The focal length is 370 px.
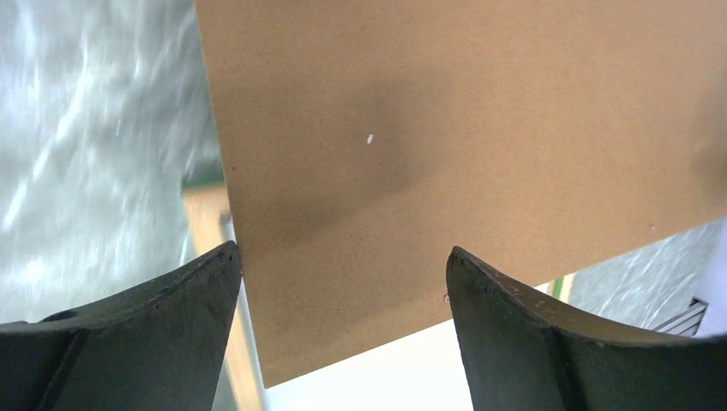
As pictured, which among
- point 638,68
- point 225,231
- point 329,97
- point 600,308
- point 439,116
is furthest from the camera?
point 600,308

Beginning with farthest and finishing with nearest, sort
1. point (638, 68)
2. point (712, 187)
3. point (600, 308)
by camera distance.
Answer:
point (600, 308)
point (712, 187)
point (638, 68)

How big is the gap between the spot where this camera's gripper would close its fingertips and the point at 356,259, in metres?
0.021

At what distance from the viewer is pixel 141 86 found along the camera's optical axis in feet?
0.581

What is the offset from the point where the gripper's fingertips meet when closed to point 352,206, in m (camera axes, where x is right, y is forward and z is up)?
(0.002, 0.015, 0.018)

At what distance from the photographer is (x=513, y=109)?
0.641 ft

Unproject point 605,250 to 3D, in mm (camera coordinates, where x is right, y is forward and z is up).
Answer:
(164, 247, -29)

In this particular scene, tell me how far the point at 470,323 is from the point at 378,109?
96 millimetres

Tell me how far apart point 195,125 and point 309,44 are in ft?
0.277

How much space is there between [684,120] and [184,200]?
345 mm

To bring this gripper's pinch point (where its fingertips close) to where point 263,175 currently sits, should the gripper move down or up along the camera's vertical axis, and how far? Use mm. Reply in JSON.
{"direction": "up", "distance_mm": 30}

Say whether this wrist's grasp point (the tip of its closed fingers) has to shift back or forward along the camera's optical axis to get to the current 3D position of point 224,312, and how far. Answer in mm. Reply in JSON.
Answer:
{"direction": "back", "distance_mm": 25}

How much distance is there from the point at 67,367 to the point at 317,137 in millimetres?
113

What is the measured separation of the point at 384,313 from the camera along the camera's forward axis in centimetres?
18.1

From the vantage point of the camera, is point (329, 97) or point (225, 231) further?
point (225, 231)

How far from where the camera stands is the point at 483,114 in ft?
0.614

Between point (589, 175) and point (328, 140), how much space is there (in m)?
0.174

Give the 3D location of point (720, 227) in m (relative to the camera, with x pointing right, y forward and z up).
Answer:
(0.540, 0.552, -0.029)

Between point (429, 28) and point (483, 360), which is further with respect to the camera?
point (429, 28)

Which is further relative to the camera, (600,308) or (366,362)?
(600,308)

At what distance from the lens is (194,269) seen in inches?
4.33

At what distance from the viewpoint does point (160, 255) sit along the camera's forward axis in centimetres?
21.1

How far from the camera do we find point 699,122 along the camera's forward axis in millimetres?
277

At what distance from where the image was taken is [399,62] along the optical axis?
16.3 cm

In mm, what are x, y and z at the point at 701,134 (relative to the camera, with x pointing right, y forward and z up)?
(260, 280, 57)

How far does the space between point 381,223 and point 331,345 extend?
6.2 centimetres

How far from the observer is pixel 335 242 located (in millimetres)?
164
